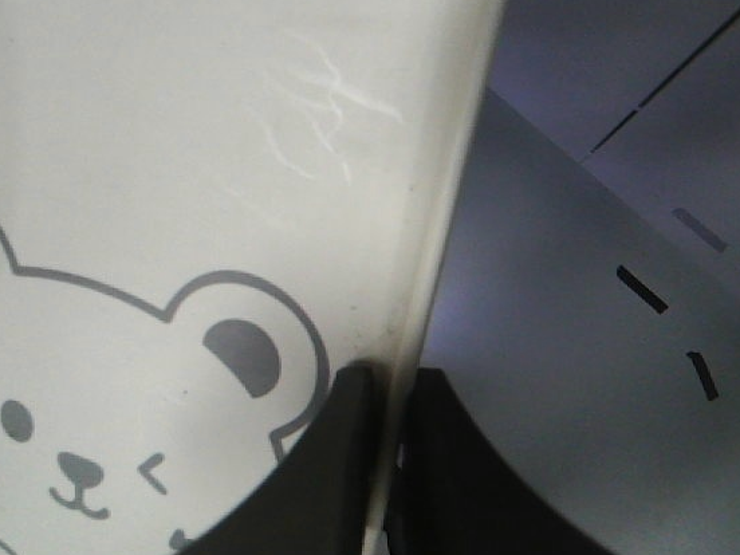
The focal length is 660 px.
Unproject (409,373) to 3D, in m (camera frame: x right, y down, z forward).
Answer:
(0.007, 0.016, 0.112)

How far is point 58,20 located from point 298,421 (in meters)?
0.085

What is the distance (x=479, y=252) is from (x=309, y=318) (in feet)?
3.267

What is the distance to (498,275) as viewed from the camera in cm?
110.0

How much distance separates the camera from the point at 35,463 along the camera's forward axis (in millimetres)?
157

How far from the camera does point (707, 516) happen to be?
3.512 feet

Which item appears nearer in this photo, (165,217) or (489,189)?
(165,217)

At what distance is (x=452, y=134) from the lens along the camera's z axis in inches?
4.21

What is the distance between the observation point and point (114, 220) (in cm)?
13.4

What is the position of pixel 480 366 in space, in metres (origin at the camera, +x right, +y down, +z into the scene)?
(0.186, 0.149, 1.114)

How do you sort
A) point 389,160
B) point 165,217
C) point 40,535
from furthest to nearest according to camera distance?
point 40,535
point 165,217
point 389,160

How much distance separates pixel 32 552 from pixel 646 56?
54.4cm

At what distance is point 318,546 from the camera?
2.63 inches

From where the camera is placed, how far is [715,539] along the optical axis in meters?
1.069

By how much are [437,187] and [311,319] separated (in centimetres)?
3.7

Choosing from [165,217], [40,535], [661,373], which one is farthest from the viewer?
[661,373]

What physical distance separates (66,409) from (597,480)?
108.7 centimetres

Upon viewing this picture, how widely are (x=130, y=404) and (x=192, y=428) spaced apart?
1.5 cm

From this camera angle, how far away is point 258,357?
0.438 ft

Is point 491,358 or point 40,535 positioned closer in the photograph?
point 40,535

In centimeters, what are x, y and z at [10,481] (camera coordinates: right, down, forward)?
(-8.4, 4.8, 16.1)

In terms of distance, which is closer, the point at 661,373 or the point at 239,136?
the point at 239,136

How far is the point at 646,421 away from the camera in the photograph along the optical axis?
107.9 centimetres
